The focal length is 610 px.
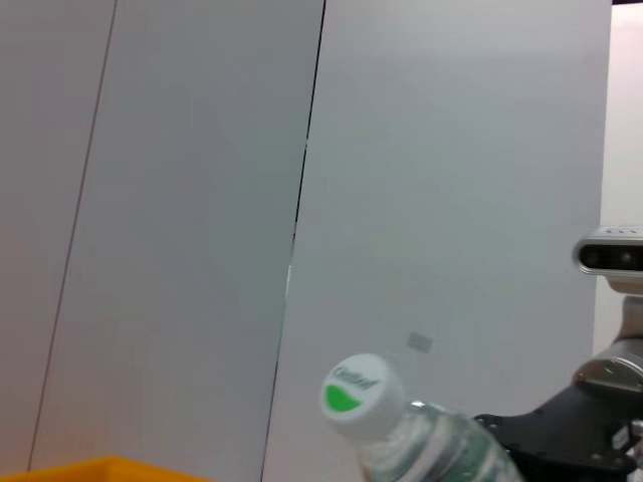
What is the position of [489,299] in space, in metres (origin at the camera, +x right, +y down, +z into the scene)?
(0.224, 0.072, 0.784)

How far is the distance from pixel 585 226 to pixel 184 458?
54.9cm

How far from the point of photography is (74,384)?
53.9cm

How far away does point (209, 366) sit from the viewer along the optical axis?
728 mm

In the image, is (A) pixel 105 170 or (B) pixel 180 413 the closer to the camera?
(A) pixel 105 170

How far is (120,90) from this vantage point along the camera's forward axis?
1.880 feet

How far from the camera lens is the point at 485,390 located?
2.510 ft

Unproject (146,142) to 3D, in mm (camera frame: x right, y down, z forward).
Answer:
(-166, -101, 608)

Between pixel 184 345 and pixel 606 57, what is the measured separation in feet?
2.082

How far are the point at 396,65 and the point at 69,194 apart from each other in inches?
21.33

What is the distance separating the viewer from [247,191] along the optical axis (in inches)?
30.95

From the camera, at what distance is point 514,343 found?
0.763 m

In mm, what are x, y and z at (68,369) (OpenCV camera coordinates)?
(-211, 108, 531)

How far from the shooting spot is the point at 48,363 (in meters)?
0.512

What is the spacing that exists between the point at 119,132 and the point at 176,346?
239 millimetres

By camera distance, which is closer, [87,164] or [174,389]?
[87,164]

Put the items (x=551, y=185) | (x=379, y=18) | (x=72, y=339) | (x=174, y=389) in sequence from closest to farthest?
(x=72, y=339) → (x=174, y=389) → (x=551, y=185) → (x=379, y=18)

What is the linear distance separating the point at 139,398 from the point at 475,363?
410 mm

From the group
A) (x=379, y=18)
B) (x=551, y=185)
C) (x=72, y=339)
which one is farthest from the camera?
(x=379, y=18)

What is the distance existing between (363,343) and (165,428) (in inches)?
11.51

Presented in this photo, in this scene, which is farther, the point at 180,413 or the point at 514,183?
the point at 514,183

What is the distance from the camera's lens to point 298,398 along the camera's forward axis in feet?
2.802

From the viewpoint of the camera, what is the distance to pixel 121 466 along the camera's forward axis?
1.832 feet
